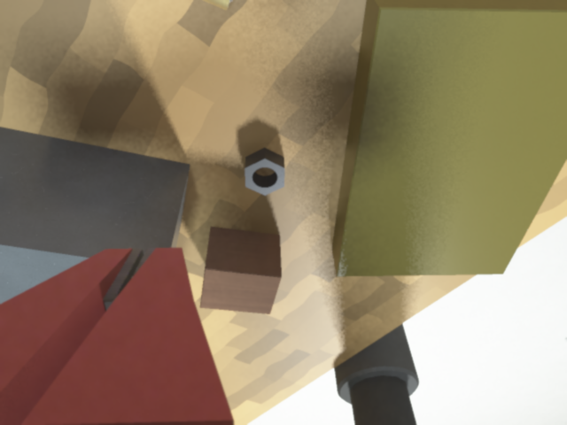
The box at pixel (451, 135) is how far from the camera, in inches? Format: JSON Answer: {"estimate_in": 9.5}
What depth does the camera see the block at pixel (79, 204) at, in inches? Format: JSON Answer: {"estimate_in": 9.1}
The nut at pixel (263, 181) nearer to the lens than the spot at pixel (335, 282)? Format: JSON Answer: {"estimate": true}
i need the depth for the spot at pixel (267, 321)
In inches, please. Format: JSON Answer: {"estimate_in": 16.0}
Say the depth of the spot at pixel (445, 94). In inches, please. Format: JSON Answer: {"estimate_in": 8.8}
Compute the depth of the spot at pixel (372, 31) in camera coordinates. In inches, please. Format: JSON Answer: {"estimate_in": 8.2}
